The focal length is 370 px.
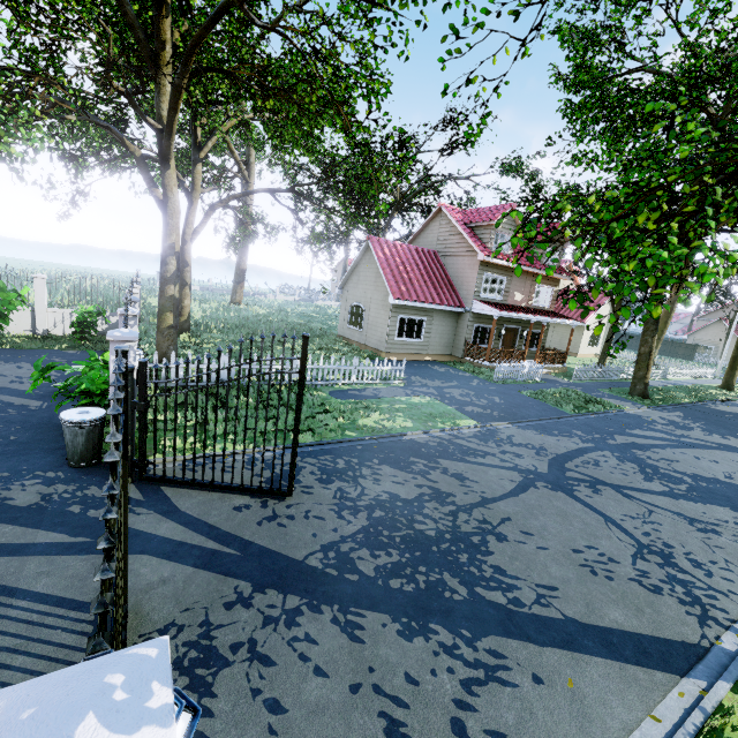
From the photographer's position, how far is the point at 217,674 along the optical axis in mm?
3553

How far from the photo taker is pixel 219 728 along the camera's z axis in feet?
10.3

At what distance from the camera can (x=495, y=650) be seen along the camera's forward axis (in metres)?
4.20

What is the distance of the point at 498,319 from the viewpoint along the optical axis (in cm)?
2317

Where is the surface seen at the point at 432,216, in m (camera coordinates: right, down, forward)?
(4.23, -10.09, 24.38)

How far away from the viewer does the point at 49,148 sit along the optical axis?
10555 mm

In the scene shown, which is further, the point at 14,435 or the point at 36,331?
the point at 36,331

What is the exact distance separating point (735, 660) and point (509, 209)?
21.0 metres

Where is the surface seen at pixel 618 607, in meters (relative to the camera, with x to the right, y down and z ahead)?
(3.45, 3.29, 5.11)

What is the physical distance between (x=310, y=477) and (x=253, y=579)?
273 centimetres

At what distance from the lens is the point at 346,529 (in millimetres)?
5922

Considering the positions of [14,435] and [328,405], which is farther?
[328,405]

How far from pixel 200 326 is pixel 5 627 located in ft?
63.9

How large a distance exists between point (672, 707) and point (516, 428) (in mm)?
8784

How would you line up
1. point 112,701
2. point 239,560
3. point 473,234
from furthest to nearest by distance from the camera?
point 473,234 → point 239,560 → point 112,701

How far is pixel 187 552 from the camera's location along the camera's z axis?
16.4 ft

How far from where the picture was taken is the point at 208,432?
8820 mm

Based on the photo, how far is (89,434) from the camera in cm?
650

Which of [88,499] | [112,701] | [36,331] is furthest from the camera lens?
[36,331]

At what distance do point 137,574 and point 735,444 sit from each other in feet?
62.8

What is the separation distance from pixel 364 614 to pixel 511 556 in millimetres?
2699

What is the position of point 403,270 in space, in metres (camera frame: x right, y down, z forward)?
(1.93, -5.60, 20.97)
